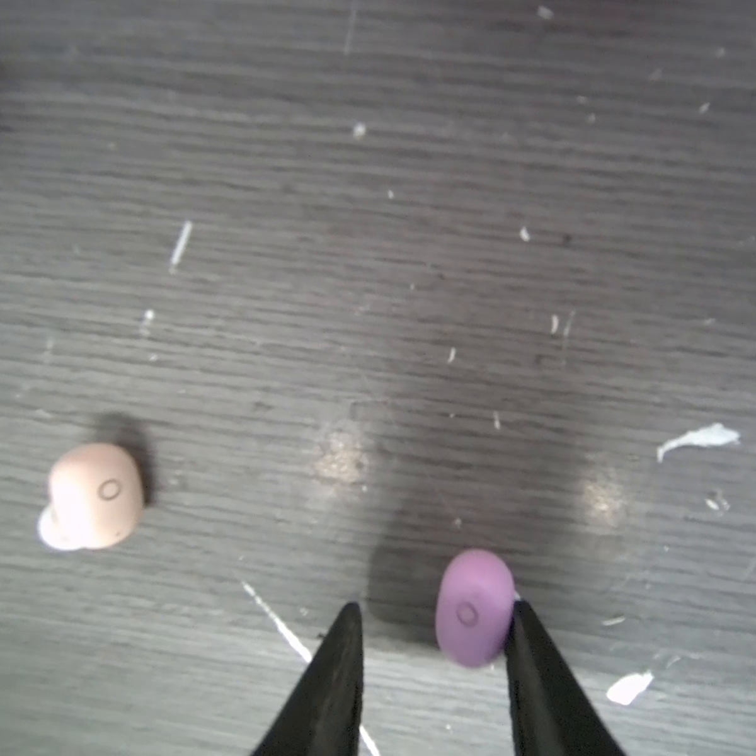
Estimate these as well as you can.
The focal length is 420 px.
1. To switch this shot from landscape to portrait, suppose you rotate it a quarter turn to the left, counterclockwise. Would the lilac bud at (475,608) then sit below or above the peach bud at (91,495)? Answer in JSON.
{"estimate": "above"}
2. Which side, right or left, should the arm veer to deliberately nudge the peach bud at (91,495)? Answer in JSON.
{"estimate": "left"}
